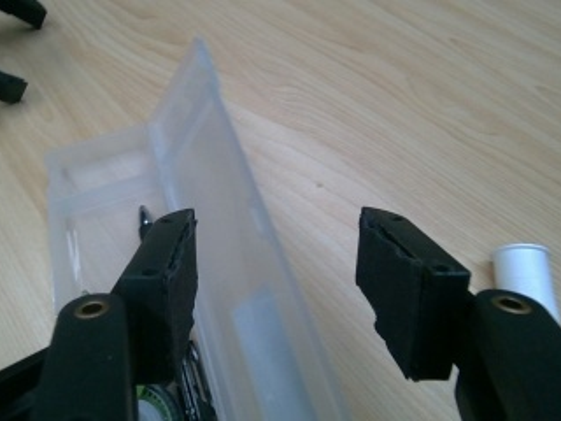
### Please report the distance between the lens and the surface at 291,262. [cm]
About 22.7 centimetres.

### Depth check: is the surface at 144,190 in front of the surface at 542,274 from the camera's point of view? (Y/N)
N.

### What's the camera's distance to the small white tube seen at 523,267 in cm?
About 20.4 centimetres.

### Calculate the distance from the surface at 265,100 to the small white tube seen at 523,267. [cm]
About 19.6 centimetres.

### Compute the depth of the surface at 265,100 in camera coordinates. [cm]
About 29.1 centimetres.

### What's the depth of the surface at 395,102 in this frame in cm?
About 29.1 centimetres.

### I wonder if the surface at 344,142 is further away from the camera than the surface at 260,274. (Y/N)
Y.

